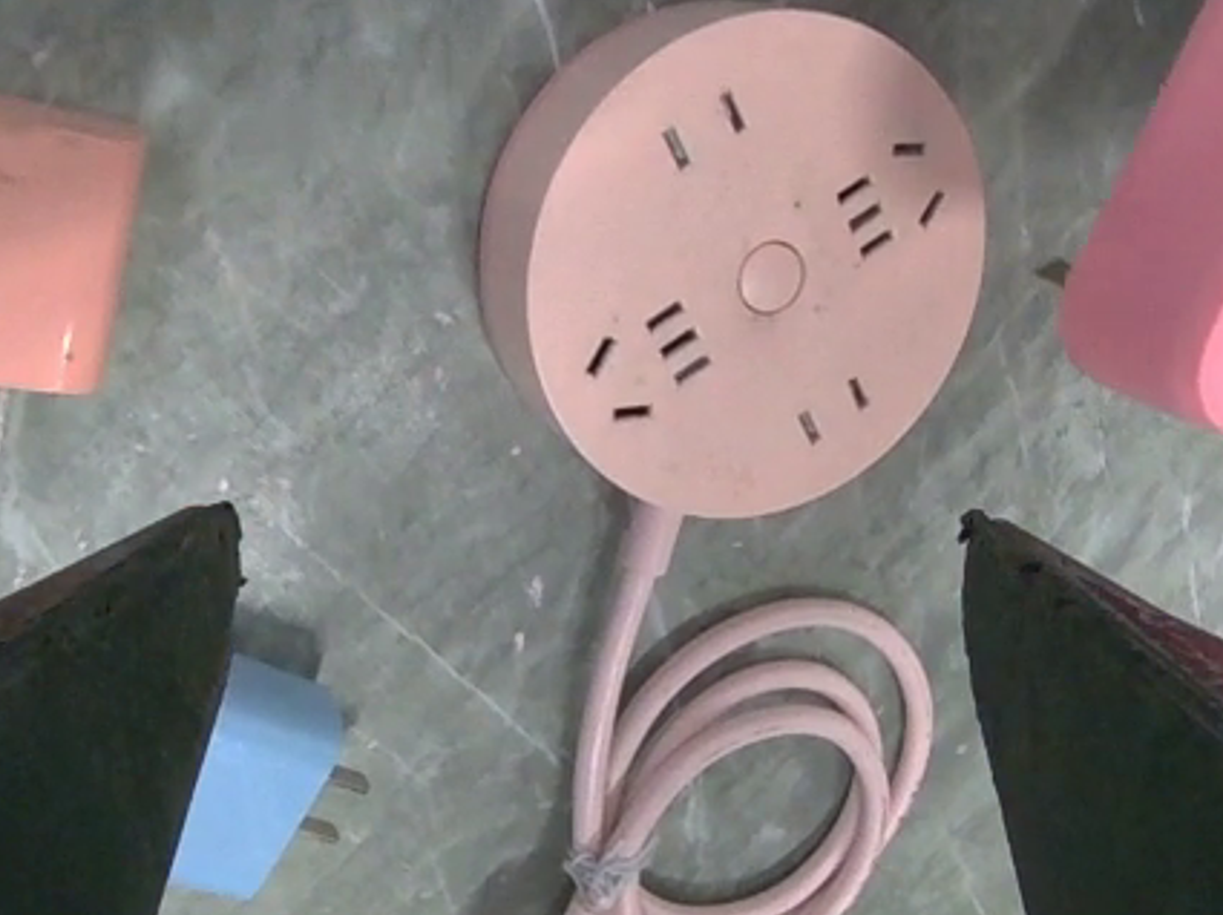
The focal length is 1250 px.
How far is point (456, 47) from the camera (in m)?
0.232
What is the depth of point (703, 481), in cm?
24.9
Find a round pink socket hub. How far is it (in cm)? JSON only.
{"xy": [729, 217], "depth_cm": 23.3}
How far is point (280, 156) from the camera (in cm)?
22.6
